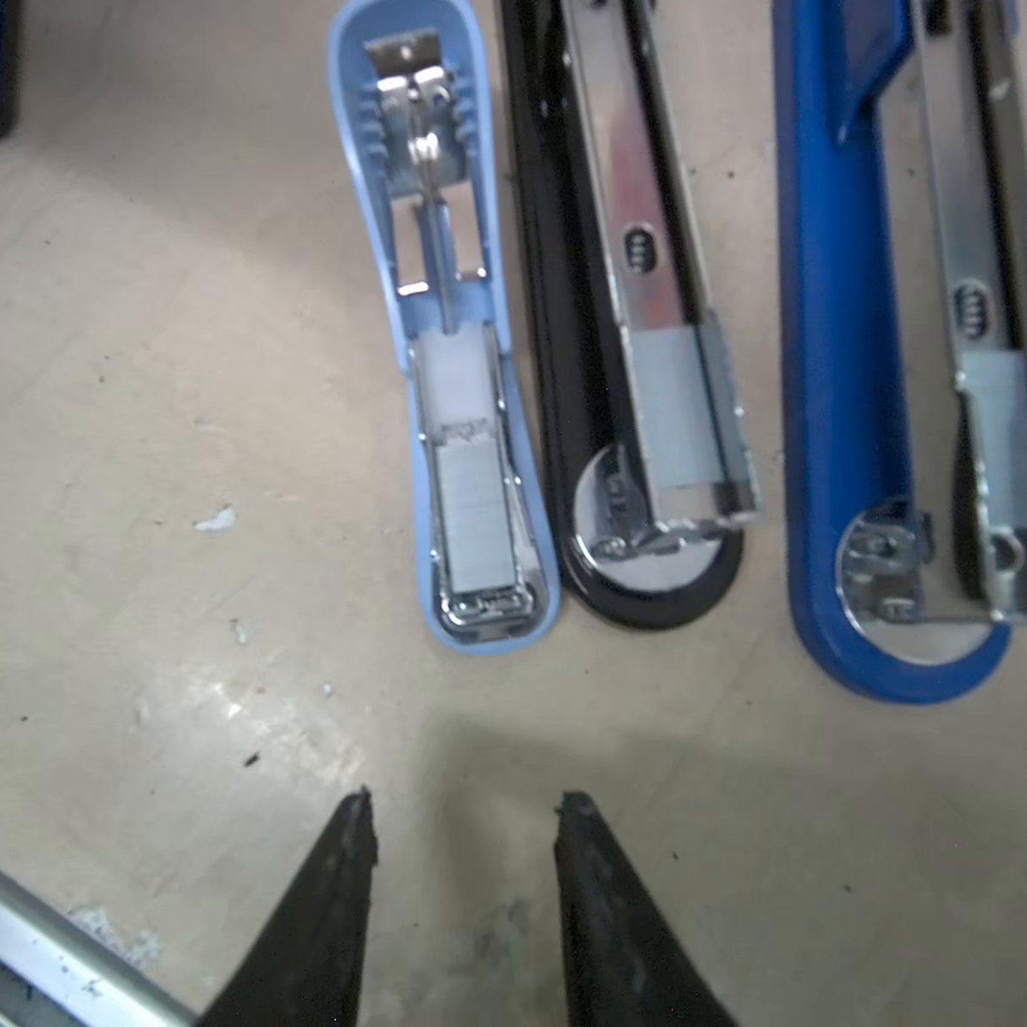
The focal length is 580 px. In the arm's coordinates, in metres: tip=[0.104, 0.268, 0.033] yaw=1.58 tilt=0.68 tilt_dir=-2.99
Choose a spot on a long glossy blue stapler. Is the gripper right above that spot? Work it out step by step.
Long glossy blue stapler: at (940, 479)
Where the gripper would land: (472, 798)
Gap right in the picture ≈ 0.078 m
Gap up in the picture ≈ 0.052 m
Picture right, in the arm's axes = (cos(yaw), sin(yaw)) = (cos(1.58), sin(1.58)) = (-0.009, 1.000)
Picture up, in the arm's axes = (-sin(yaw), cos(yaw)) = (-1.000, -0.009)
Move = gap right * picture right + gap up * picture up = 0.078 * (-0.009, 1.000) + 0.052 * (-1.000, -0.009) = (-0.053, 0.078) m
Target = tip + move = (0.104, 0.268) + (-0.053, 0.078) = (0.051, 0.346) m
Distance to move = sqrt((-0.053)^2 + 0.078^2) = 0.094 m
Lined up (within 0.02 m)? 0.094 >= 0.02, so no
